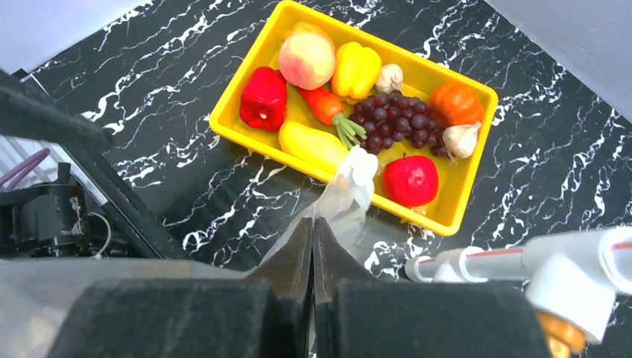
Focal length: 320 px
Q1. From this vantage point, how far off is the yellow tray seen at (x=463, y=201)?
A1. It's 44.4 centimetres away.

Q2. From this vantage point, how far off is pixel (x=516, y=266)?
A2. It's 23.1 centimetres away.

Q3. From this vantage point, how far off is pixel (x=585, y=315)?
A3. It's 17.0 centimetres away.

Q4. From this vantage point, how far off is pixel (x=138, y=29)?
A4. It's 53.7 centimetres away.

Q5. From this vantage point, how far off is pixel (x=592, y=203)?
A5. It's 53.0 centimetres away.

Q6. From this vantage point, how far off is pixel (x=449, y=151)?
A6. It's 47.7 centimetres away.

